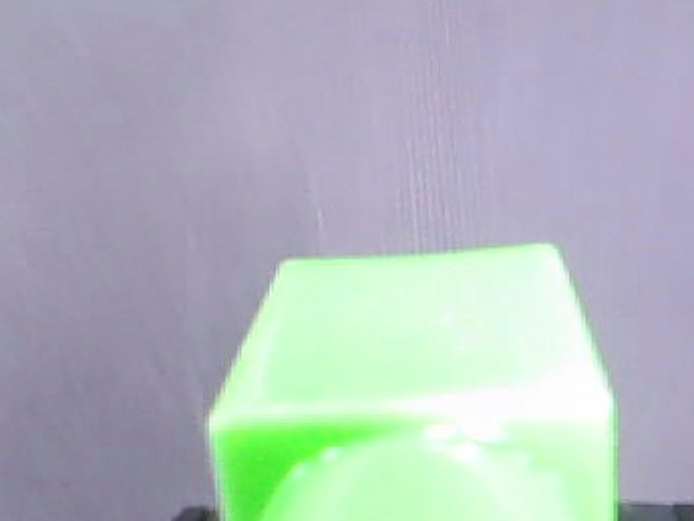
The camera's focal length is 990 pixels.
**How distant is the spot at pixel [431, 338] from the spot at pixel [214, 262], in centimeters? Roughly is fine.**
21cm

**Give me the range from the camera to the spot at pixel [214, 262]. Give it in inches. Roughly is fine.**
12in

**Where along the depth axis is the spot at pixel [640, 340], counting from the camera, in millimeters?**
286mm

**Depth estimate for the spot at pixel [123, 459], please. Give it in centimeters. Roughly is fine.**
28cm

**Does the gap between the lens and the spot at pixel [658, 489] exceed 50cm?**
no

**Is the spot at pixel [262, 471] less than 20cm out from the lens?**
yes

